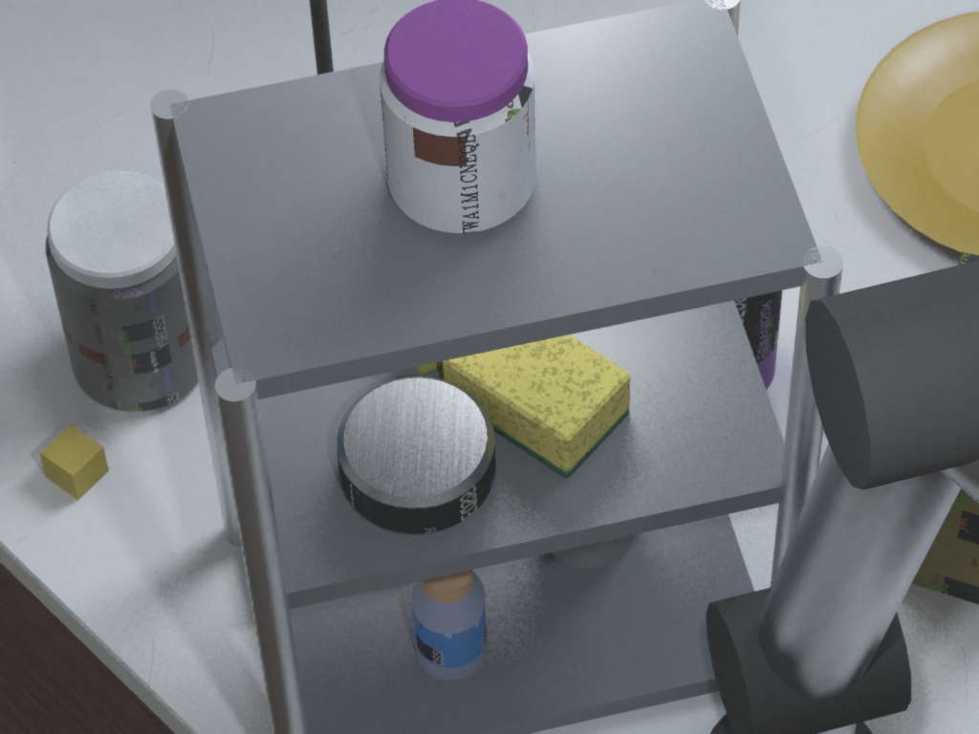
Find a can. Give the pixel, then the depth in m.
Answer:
[416, 455], 1.661 m

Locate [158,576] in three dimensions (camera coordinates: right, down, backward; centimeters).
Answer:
(-20.4, 12.9, -191.5)

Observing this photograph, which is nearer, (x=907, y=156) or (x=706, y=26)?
(x=706, y=26)

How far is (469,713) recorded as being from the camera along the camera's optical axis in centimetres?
183.7

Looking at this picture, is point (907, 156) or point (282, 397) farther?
point (907, 156)

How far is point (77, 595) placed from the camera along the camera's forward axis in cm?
190.8

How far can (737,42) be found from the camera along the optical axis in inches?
63.24

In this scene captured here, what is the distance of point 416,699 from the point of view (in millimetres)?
1843

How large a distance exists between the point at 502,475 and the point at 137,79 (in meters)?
0.576

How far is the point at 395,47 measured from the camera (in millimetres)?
1477

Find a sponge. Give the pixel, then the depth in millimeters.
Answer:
(548, 397), 1676 millimeters

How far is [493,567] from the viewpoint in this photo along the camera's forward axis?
1.894m

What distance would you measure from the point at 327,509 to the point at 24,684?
103.5cm

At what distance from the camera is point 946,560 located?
1.864m

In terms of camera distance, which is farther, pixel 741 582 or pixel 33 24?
pixel 33 24

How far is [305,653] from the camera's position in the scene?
1862 mm

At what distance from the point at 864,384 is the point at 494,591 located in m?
0.657

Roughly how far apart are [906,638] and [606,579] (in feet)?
0.605

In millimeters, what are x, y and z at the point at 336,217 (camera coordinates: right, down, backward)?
(-76, -74, -1547)
